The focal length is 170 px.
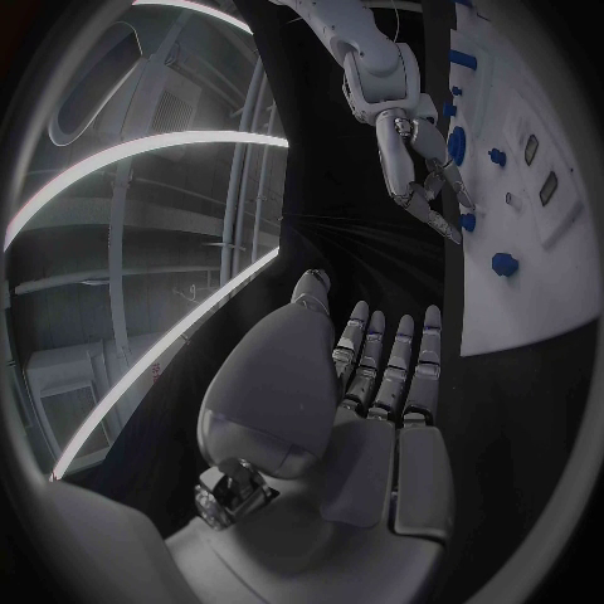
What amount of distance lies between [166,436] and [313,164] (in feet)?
5.460

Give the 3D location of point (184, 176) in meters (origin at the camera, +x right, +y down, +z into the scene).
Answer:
(-1.570, -1.309, 1.682)

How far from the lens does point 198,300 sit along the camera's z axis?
2.194 m

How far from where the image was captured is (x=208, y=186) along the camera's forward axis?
6.619 feet

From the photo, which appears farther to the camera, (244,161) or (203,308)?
(244,161)

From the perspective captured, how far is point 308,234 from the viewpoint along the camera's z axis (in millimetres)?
1309

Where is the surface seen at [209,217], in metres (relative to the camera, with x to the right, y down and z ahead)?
(-1.314, -0.941, 2.043)

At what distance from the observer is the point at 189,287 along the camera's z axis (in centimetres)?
208.1

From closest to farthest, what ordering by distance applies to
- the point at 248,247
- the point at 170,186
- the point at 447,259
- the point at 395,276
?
the point at 447,259 < the point at 395,276 < the point at 170,186 < the point at 248,247

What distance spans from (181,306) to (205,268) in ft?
1.818

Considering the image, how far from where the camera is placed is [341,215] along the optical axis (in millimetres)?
1206

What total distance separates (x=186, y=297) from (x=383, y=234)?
239.2cm

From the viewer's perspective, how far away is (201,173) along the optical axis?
6.164 feet

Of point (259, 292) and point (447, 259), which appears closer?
point (447, 259)

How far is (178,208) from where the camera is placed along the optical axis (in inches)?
67.62

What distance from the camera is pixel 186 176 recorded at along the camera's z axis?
1714 millimetres

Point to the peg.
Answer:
(467, 223)

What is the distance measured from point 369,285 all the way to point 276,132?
7.928ft
